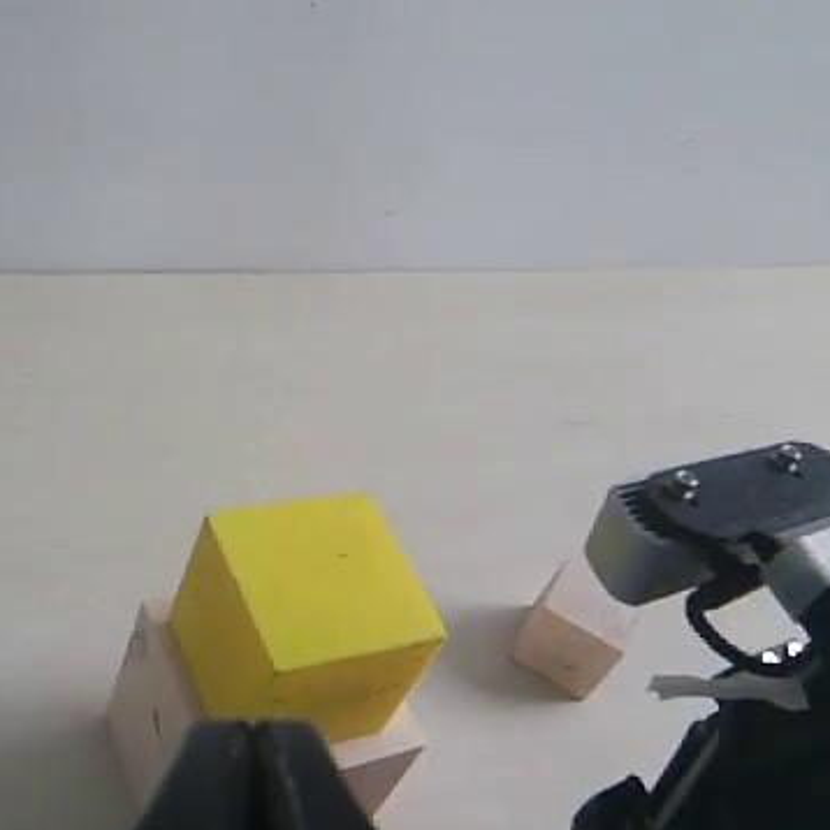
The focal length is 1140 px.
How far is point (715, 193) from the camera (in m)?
0.77
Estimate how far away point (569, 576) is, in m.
0.53
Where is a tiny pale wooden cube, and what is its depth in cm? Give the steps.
Pixel: (576, 629)
Opposite edges: (536, 602), (619, 657)
Span in the image = √((619 - 536)² + (657 - 602)²) = 100 px
Physical span ≈ 4.3 cm
Depth = focal length · physical span / span in the image = 1140 · 4.3 / 100 = 49.0 cm
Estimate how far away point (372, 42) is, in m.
0.59
